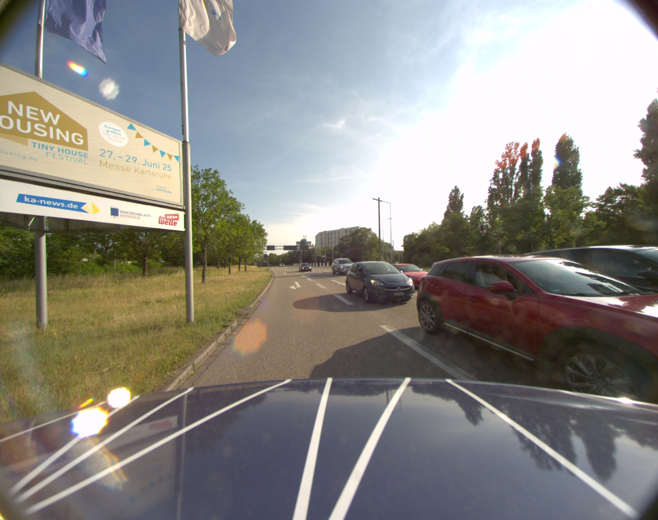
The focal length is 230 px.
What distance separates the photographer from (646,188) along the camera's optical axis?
29.8 m

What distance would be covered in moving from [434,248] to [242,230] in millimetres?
43959

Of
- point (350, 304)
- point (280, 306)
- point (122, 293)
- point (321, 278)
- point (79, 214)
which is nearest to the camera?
point (79, 214)

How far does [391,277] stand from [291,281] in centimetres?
1346

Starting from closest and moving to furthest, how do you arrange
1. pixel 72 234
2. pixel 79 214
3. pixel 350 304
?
pixel 79 214 → pixel 72 234 → pixel 350 304

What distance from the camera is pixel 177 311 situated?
26.2 ft

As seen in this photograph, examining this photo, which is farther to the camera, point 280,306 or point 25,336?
point 280,306

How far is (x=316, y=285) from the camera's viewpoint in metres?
16.1

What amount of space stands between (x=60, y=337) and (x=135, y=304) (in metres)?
4.99

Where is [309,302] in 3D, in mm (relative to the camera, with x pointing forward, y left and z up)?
(9568, 868, -1646)

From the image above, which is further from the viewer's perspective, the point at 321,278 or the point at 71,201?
the point at 321,278

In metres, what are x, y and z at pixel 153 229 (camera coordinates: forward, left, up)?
(4.86, 3.72, 0.70)

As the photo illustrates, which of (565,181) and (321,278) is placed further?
(565,181)

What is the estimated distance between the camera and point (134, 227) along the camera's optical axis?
180 inches

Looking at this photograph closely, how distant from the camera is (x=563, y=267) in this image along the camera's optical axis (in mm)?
3390

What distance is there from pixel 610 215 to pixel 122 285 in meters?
68.4

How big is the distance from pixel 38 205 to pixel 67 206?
1.02 ft

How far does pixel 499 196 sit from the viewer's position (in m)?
60.2

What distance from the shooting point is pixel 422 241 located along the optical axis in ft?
198

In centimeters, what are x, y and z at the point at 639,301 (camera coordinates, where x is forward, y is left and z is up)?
(275, -368, -46)

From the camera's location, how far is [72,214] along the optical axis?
3.79 m

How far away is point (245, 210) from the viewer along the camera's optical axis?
19.6 meters

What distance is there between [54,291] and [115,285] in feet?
8.63
